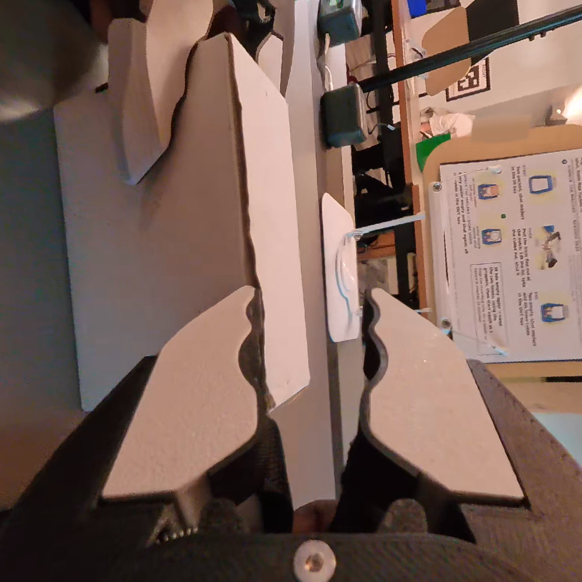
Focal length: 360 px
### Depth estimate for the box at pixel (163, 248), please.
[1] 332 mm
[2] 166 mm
[2] 166 mm

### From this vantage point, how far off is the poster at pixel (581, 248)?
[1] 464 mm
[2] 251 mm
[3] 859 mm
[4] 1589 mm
[1] 464 mm

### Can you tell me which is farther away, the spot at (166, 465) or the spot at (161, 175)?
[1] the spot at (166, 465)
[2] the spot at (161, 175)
[2] the spot at (161, 175)

